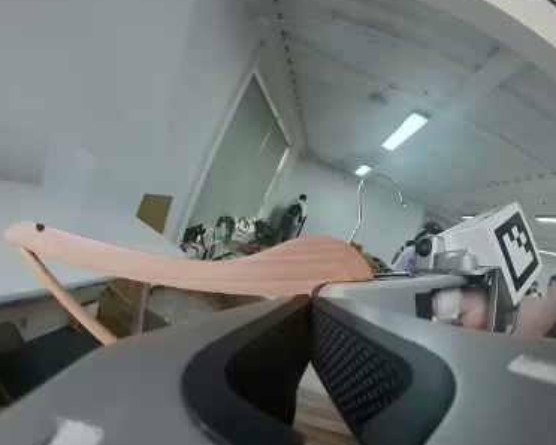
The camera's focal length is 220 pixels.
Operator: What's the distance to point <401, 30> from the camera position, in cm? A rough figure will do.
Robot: 125cm
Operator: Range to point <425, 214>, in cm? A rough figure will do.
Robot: 513cm
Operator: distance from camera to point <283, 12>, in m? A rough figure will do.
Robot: 1.61m
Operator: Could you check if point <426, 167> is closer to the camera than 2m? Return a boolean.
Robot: false
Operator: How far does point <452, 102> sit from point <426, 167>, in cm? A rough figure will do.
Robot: 241cm
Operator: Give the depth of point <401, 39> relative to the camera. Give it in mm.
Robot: 1345mm
